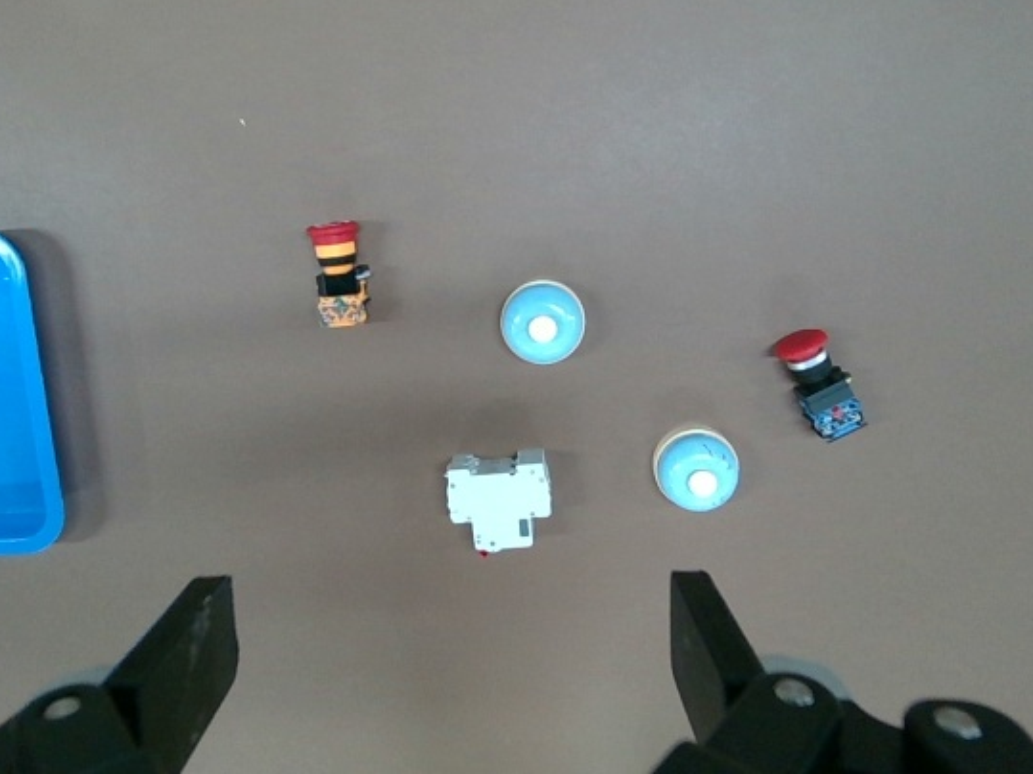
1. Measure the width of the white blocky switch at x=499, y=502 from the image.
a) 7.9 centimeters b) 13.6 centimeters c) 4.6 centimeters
a
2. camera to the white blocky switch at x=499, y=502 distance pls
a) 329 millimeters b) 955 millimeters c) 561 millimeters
c
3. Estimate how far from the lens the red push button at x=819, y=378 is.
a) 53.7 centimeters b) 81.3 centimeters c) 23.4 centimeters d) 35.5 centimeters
a
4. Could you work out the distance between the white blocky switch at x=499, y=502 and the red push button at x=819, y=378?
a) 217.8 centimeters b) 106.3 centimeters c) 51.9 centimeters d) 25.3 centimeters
d
